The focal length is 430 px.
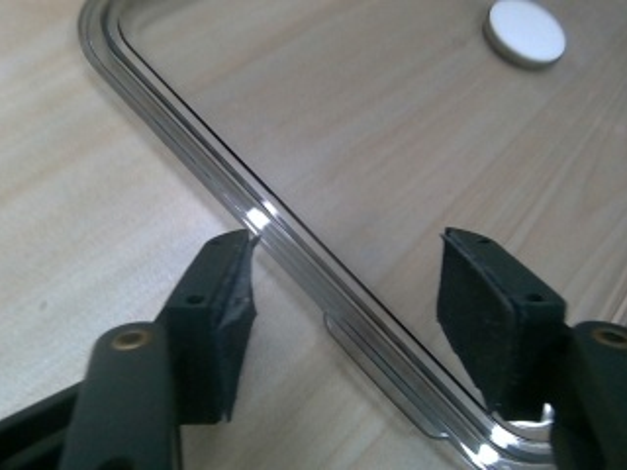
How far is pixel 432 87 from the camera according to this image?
0.167 metres

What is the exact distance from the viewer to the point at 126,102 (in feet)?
0.432

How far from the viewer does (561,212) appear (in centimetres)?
15.8

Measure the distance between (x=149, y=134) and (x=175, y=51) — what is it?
34 mm

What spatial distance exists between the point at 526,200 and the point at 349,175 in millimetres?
68

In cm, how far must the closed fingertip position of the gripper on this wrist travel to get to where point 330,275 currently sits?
1.4

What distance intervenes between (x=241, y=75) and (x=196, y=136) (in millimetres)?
30

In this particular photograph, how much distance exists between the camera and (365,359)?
4.72 inches

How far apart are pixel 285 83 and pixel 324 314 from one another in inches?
3.24

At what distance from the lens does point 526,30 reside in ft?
0.615

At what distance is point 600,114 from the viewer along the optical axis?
0.185m

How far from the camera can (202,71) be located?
0.470 ft

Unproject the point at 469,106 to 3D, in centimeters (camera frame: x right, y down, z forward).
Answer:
(6.1, -5.0, 16.8)

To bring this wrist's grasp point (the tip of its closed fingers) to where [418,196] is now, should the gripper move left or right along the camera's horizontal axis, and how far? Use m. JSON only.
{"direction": "right", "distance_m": 0.028}

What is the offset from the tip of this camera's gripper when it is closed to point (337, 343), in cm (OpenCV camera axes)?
(-0.1, 2.3, 0.6)

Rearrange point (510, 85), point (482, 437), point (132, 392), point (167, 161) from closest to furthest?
point (132, 392)
point (482, 437)
point (167, 161)
point (510, 85)

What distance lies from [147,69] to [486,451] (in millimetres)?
147

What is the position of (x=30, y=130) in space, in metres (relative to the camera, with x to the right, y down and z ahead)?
(-0.082, -0.030, 0.121)

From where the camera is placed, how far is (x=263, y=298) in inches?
4.71

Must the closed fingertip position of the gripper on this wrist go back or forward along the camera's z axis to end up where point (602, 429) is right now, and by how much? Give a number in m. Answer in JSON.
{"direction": "back", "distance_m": 0.061}

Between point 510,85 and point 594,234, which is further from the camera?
point 510,85

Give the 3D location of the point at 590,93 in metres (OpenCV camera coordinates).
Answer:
(0.122, -0.063, 0.189)

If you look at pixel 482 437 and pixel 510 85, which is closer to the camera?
pixel 482 437

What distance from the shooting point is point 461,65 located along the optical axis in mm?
176

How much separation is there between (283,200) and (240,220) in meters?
0.015

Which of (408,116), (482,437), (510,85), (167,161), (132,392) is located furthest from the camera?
(510,85)

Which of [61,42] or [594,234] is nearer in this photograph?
[61,42]
